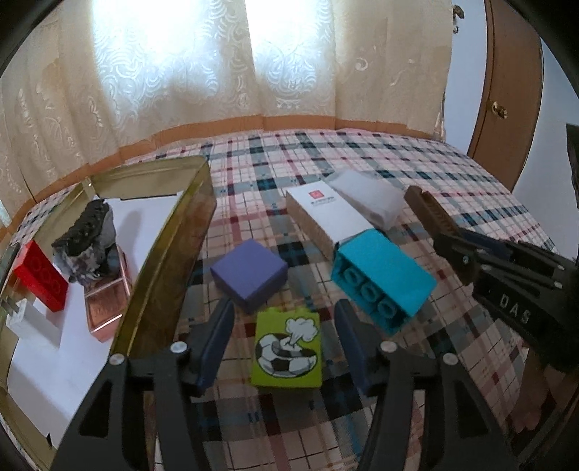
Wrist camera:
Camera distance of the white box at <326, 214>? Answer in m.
0.168

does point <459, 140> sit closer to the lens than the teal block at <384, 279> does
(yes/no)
No

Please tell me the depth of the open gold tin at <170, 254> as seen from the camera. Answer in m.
0.125

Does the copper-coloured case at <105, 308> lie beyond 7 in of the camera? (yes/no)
No

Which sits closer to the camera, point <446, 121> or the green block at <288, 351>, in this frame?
green block at <288, 351>

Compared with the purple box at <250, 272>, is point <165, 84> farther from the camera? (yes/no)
Yes

